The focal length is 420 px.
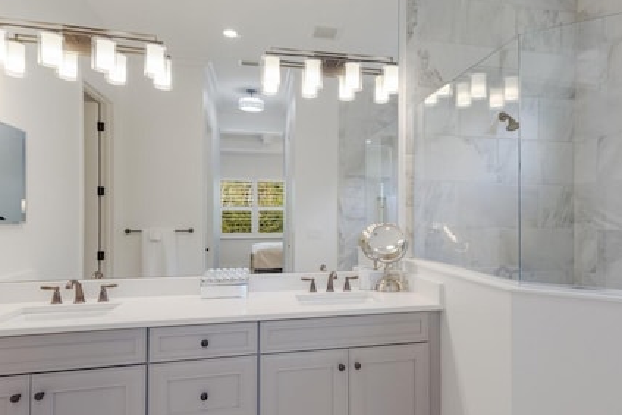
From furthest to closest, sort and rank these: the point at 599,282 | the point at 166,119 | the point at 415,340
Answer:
the point at 166,119 > the point at 415,340 > the point at 599,282

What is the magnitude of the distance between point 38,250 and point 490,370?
2.23 m

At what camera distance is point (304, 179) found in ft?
8.33

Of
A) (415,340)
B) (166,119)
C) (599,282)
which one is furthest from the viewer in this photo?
(166,119)

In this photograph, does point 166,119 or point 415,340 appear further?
point 166,119

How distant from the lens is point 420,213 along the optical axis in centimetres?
256

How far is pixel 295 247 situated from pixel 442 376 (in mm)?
1074

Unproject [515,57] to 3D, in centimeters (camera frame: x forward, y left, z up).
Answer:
(216, -108, 79)

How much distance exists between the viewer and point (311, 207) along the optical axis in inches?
100.0

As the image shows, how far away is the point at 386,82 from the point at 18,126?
1.96m

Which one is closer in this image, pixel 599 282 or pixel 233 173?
pixel 599 282

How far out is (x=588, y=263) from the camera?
1.93 m

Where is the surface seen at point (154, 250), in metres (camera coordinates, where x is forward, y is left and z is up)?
(2.35, 0.83, -0.23)

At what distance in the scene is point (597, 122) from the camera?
228 cm

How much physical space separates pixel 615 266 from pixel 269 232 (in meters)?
1.78

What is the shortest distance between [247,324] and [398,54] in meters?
1.81

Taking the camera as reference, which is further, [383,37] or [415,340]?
[383,37]

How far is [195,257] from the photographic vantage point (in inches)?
94.4

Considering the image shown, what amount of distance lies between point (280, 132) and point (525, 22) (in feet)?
5.88

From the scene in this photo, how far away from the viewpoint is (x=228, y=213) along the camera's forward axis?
255 cm

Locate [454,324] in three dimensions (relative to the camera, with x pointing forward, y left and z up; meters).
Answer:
(1.94, -0.69, -0.56)

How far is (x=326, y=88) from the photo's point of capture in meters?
2.56

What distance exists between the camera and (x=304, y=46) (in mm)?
2485
